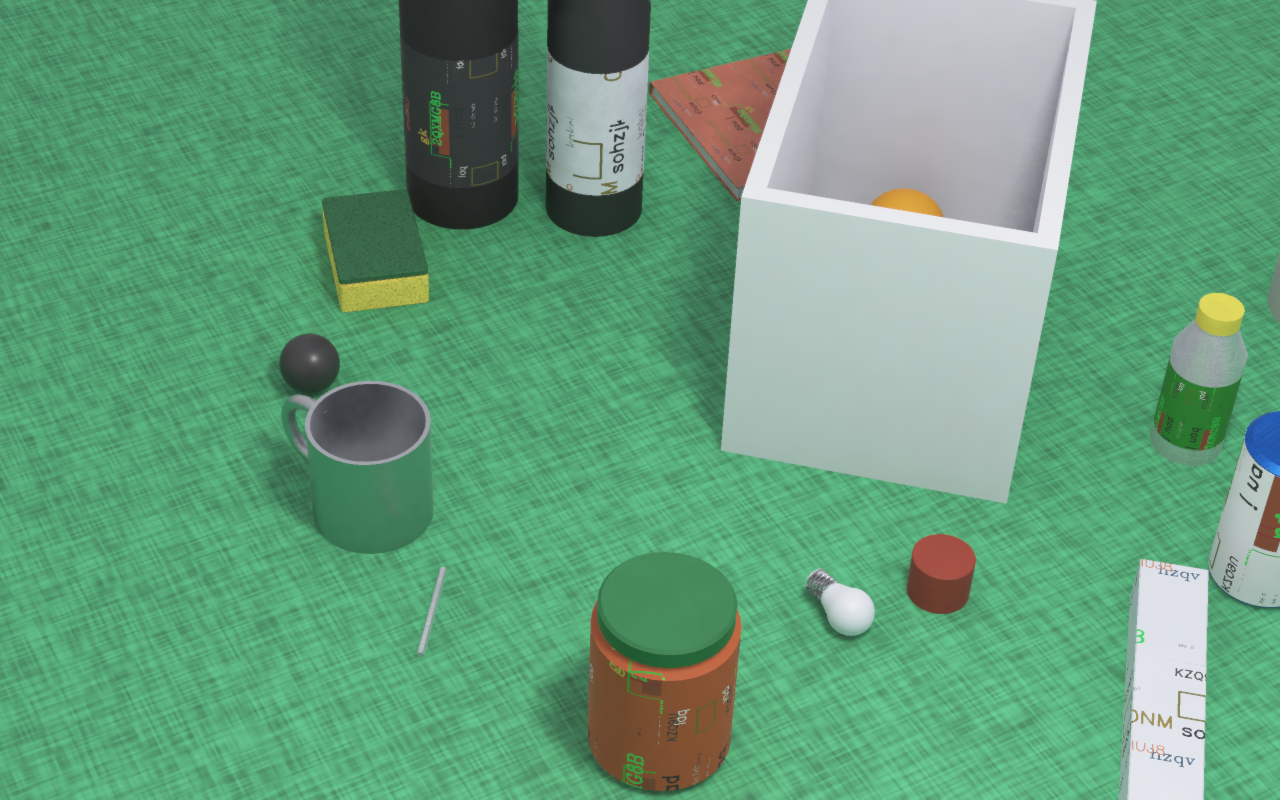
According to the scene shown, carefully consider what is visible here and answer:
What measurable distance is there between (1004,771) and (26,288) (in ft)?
2.645

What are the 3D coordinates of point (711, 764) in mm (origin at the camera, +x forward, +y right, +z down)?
(1342, 43, 217)

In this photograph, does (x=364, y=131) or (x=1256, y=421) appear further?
(x=364, y=131)

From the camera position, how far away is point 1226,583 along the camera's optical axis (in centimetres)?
147.5

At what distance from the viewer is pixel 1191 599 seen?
142.6 cm

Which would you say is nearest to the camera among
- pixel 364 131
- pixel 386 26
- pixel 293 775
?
pixel 293 775

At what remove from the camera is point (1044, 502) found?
1543 mm

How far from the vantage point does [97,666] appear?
1404 millimetres

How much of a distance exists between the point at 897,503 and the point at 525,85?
563mm

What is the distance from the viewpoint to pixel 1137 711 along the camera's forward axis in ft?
4.447

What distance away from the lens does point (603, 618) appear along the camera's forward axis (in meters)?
1.281

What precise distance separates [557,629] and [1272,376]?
0.581 meters

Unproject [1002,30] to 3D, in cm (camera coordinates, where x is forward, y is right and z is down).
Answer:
(163.1, 26.3, -26.8)

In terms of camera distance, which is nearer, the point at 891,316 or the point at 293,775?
the point at 293,775

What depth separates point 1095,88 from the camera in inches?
75.76

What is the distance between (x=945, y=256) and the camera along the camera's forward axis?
1.417m

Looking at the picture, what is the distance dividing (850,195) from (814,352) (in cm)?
29.7

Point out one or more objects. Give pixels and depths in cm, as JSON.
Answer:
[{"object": "ball", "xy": [309, 363], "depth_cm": 157.0}, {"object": "sponge", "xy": [375, 250], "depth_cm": 167.0}]
